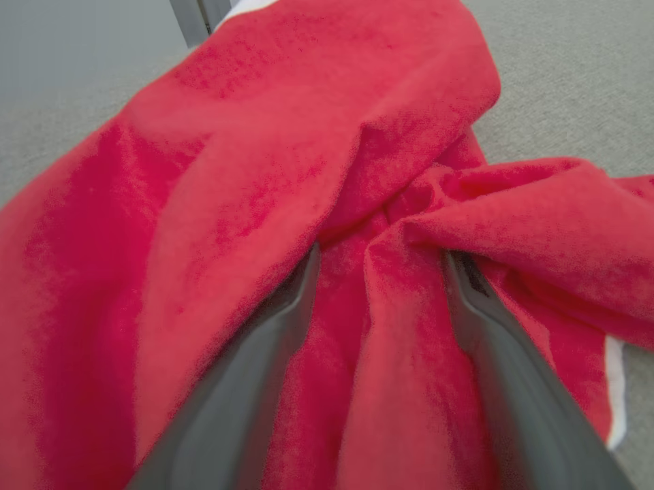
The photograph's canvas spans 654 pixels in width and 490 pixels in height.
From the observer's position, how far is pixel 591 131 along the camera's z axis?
0.502 feet

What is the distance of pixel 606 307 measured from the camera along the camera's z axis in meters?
0.08

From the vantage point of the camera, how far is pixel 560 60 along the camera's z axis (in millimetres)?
195

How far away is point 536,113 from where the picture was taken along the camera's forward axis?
0.533 ft

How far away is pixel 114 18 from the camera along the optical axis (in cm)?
42.9

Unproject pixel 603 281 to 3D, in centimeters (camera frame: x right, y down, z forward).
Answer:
(7.2, 1.0, 7.8)

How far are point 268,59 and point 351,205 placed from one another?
0.07 metres

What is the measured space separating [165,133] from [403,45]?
92mm

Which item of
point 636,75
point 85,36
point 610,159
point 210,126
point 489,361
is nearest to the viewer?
point 489,361

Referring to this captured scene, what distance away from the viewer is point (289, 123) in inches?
4.34

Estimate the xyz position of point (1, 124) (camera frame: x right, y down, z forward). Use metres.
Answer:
(-0.181, -0.067, 0.196)

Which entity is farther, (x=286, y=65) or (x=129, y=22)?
(x=129, y=22)

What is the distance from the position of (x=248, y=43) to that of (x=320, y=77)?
31 mm

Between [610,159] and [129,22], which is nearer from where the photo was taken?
[610,159]

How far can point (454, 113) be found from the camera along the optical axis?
0.11 m

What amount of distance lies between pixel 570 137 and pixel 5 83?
61.3 centimetres

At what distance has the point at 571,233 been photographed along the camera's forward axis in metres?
0.08

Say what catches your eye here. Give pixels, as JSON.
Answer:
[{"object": "garment", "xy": [241, 170]}]
